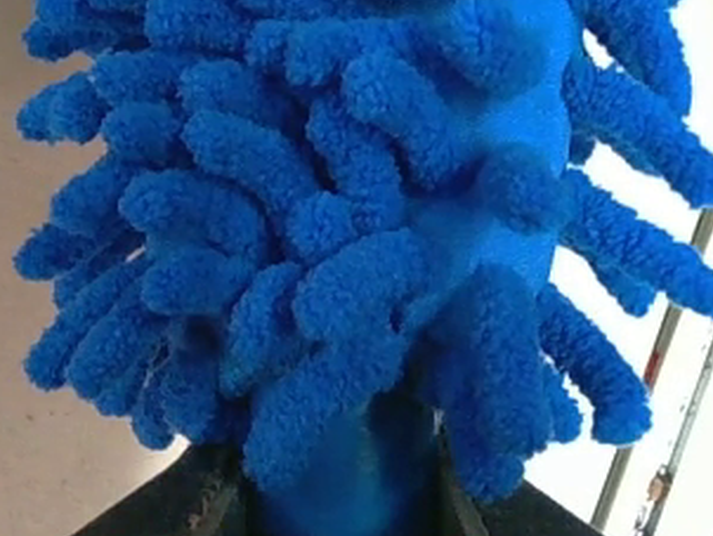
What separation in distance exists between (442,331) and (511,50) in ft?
0.101

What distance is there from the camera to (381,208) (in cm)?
10.0

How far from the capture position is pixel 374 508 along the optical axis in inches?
4.12

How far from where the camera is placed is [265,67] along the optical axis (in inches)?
4.07

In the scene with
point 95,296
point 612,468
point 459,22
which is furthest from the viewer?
point 612,468

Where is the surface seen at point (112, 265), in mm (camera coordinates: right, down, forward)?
(-32, 0, 121)

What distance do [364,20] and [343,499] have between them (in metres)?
0.053

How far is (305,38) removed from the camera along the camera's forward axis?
9.9 centimetres

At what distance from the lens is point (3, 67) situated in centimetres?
39.1

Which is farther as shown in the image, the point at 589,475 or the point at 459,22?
the point at 589,475

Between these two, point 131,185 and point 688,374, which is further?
point 688,374

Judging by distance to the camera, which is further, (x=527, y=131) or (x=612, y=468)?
(x=612, y=468)

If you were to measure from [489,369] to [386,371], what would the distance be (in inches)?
0.45

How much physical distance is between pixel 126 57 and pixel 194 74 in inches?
0.45

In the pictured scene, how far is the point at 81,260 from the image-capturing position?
0.122 meters

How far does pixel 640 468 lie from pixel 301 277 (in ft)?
0.924

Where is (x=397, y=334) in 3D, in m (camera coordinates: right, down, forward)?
(0.004, 0.007, 0.101)

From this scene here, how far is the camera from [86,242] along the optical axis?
11.9 centimetres

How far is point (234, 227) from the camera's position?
0.105 m

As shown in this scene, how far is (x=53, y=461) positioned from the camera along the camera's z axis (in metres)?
0.368

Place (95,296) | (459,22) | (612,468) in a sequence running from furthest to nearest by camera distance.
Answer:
(612,468)
(95,296)
(459,22)

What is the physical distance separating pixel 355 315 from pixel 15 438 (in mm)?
313

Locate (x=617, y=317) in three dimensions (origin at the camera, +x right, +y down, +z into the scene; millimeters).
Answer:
(100, 19, 355)
